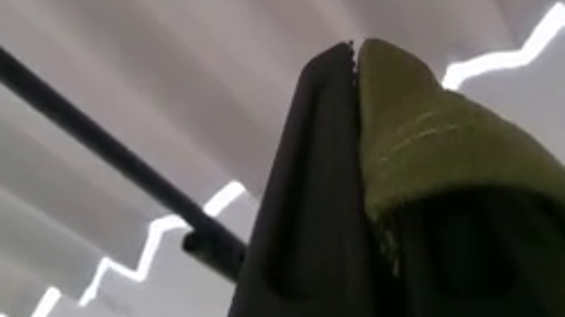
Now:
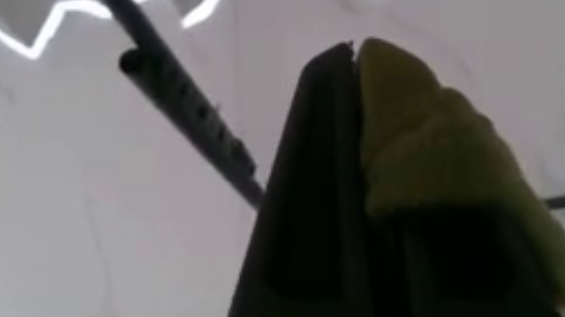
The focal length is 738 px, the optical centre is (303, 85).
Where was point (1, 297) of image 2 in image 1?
out of view
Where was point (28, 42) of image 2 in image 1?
[133, 266]
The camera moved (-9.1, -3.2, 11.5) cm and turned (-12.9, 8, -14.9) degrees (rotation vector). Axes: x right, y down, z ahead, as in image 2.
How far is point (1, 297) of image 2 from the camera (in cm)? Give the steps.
Match in image 1: out of view, so can't triangulate
Depth by eye ~ 138.2 cm
